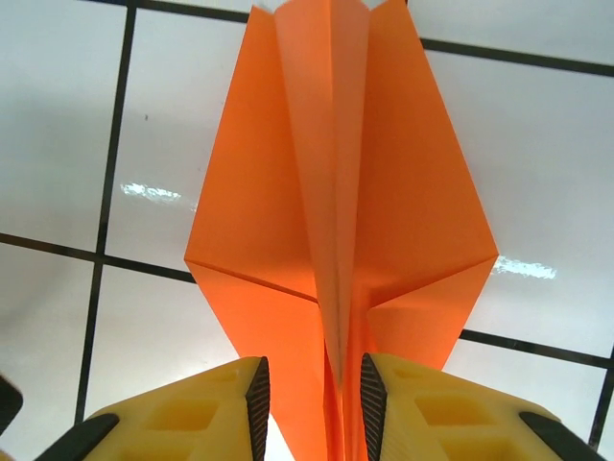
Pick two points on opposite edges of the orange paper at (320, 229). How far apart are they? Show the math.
Physical size ≈ 10.5 cm
Edge pixels: (195, 276), (469, 174)
Size in the image = √((469 − 195)² + (276 − 174)²) = 292 px
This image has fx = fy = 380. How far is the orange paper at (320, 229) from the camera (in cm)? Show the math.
Distance = focal length × physical size / size in the image = 380 × 10.5 / 292 = 13.7 cm
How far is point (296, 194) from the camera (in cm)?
13.5
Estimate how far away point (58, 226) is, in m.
0.15
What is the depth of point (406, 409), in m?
0.06
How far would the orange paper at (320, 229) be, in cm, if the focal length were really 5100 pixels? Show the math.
Distance = focal length × physical size / size in the image = 5100 × 10.5 / 292 = 183.4 cm
